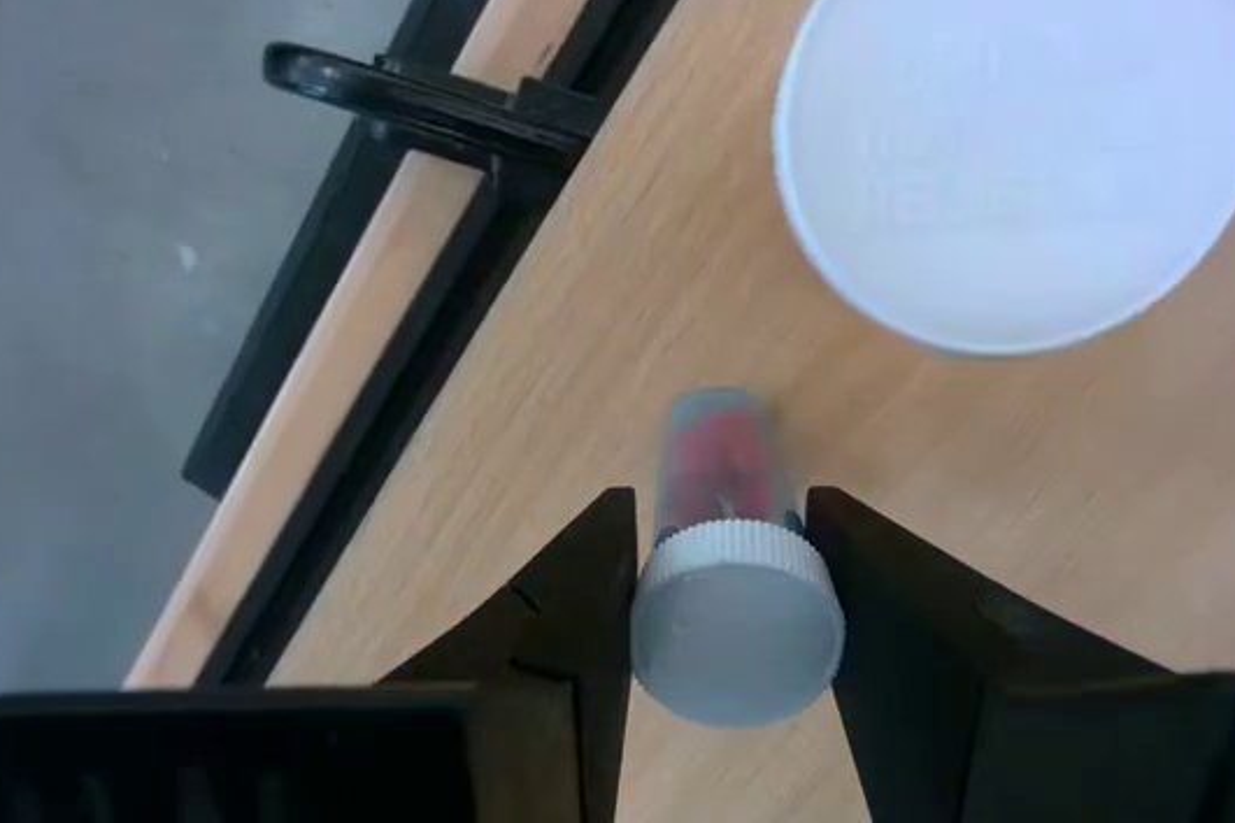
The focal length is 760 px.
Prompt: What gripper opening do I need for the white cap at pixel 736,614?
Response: Roughly 0.023 meters.

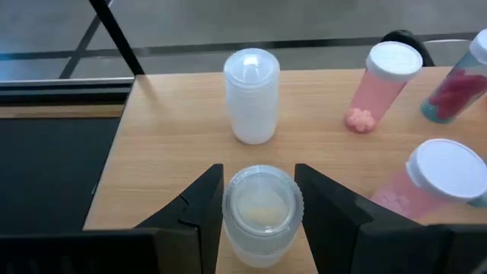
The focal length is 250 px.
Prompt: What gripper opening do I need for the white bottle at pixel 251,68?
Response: Roughly 0.032 meters.

